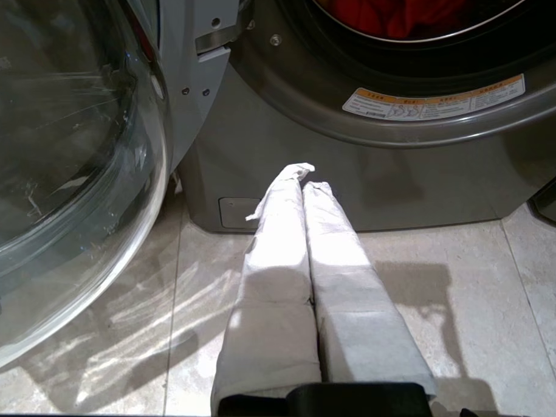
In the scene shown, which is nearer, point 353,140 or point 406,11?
point 353,140

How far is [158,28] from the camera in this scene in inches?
11.12

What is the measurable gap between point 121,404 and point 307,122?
536 millimetres

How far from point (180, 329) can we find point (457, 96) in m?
0.58

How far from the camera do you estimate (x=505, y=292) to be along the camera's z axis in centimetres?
77.9

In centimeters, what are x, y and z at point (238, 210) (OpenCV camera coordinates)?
(-7.0, 0.3, 70.9)

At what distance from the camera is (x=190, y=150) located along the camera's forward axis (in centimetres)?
55.8

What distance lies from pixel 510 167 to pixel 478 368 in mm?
352

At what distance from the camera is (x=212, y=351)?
68.7 cm

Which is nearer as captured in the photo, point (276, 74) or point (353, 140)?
point (276, 74)

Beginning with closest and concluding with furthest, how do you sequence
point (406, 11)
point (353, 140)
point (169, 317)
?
point (353, 140) < point (406, 11) < point (169, 317)

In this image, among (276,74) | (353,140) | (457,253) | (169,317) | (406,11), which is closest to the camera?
(276,74)

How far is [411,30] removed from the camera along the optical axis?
25.62 inches

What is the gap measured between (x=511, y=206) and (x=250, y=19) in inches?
25.68

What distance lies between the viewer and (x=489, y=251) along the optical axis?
2.698 feet

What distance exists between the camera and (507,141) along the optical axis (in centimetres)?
59.7

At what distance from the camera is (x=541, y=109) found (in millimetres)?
542

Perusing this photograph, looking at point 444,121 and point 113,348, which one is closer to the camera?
point 444,121

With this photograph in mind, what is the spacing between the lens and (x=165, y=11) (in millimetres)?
278

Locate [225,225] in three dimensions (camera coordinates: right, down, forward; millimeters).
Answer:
(-101, 32, 761)

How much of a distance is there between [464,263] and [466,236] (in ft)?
0.21

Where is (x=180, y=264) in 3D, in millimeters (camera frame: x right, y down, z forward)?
(-190, 109, 767)

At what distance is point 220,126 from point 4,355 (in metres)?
0.35
